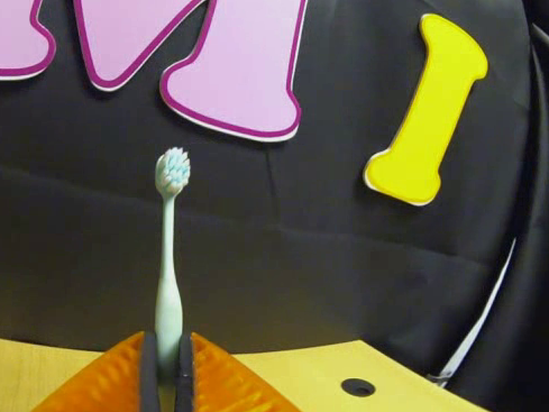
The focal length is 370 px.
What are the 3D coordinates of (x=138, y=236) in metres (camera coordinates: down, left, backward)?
(0.033, 0.123, -0.313)

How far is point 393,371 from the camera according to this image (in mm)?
510

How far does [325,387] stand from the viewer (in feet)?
1.40

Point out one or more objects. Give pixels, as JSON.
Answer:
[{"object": "toothbrush", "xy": [168, 259]}]

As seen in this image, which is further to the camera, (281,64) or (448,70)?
(448,70)

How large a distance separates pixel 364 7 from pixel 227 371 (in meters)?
0.43

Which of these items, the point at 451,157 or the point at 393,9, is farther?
the point at 451,157

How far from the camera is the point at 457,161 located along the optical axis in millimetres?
517

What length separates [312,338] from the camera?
49.9 cm

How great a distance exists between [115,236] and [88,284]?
67 millimetres

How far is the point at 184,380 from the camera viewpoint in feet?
0.33

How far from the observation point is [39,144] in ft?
0.77

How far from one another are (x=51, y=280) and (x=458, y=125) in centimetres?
58.0

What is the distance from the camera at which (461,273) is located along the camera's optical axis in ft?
2.12

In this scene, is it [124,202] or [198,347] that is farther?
[124,202]

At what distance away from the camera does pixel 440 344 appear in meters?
0.73

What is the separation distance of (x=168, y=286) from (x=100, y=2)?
0.25m

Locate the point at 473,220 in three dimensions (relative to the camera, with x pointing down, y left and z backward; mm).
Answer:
(37, -378, -601)
